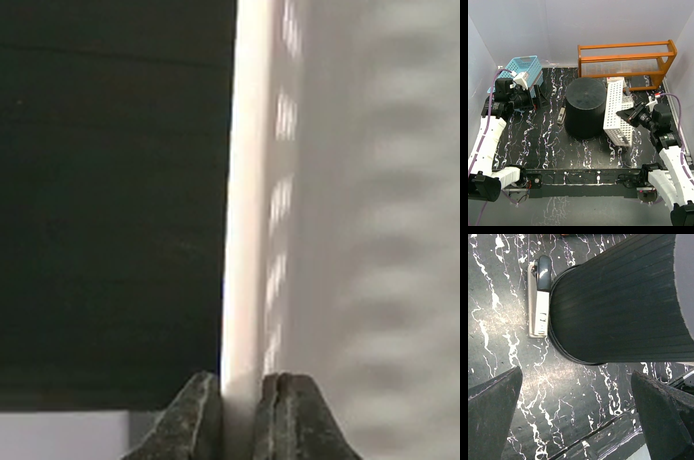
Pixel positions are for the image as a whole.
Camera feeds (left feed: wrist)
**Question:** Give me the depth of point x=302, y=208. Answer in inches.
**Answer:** Around 8.0 inches.

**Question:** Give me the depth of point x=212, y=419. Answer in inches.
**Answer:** Around 4.6 inches.

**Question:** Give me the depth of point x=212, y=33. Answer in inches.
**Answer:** Around 8.3 inches.

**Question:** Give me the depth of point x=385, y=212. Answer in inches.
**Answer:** Around 7.9 inches.

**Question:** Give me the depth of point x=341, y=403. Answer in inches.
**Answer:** Around 8.2 inches.

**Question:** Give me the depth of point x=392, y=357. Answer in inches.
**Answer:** Around 8.1 inches.

